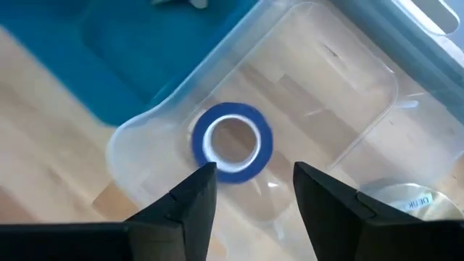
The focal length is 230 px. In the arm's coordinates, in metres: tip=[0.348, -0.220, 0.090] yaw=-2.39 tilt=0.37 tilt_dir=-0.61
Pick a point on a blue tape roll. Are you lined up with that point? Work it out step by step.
Blue tape roll: at (235, 172)
Spot straight below the gripper: (257, 155)
Offset right in the picture ~ -0.016 m
Offset up in the picture ~ -0.013 m
Picture right, in the arm's axes = (cos(yaw), sin(yaw)) = (cos(-2.39), sin(-2.39)) = (-0.731, -0.683)
Picture up, in the arm's axes = (-sin(yaw), cos(yaw)) = (0.683, -0.731)
Move = offset right * picture right + offset up * picture up = -0.016 * (-0.731, -0.683) + (-0.013) * (0.683, -0.731) = (0.003, 0.020) m
Target = tip + move = (0.348, -0.220) + (0.003, 0.020) = (0.351, -0.200) m
Distance to move = sqrt(0.003**2 + 0.020**2) = 0.02022 m
Lined up (within 0.02 m)? 0.02022 >= 0.02, so no
